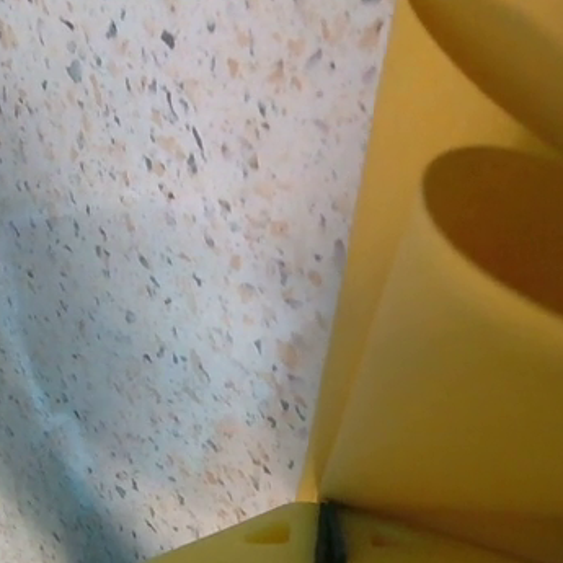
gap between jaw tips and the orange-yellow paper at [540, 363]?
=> About 52 millimeters.
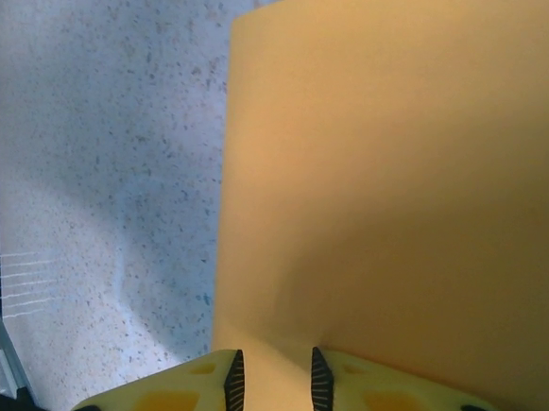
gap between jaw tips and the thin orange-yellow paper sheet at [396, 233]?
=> About 44 millimeters.
